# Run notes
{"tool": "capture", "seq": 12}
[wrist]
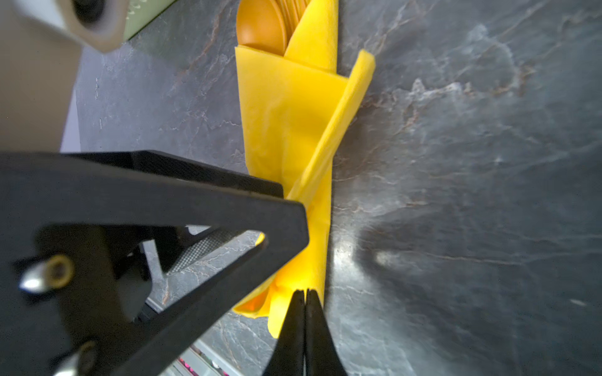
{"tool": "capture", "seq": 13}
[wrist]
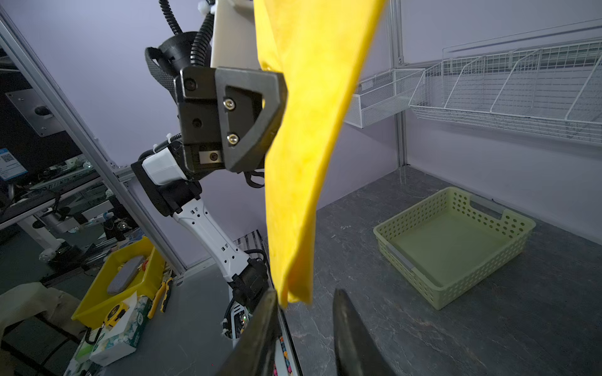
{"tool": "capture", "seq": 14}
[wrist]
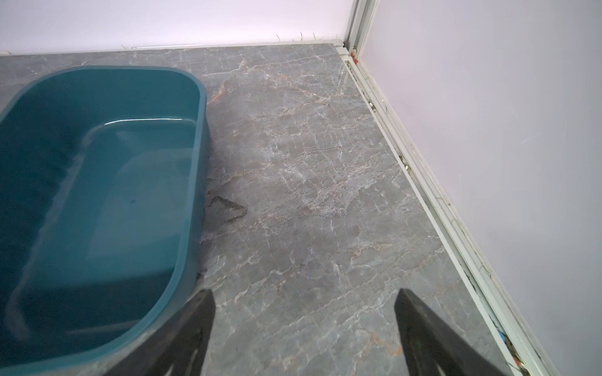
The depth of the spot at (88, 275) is 0.18 m.
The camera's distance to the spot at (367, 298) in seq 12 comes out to 0.11 m.
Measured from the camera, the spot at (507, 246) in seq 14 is 0.23 m away.
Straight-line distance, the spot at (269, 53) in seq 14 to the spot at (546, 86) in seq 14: 0.36 m.
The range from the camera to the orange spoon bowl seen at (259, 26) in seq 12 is 0.12 m.
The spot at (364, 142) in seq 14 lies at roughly 0.30 m from the camera.
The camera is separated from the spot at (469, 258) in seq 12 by 0.09 m.
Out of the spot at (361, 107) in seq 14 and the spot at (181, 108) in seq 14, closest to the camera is the spot at (181, 108) in seq 14.
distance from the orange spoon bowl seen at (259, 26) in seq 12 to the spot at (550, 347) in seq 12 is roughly 0.19 m
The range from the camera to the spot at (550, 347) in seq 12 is 0.08 m.
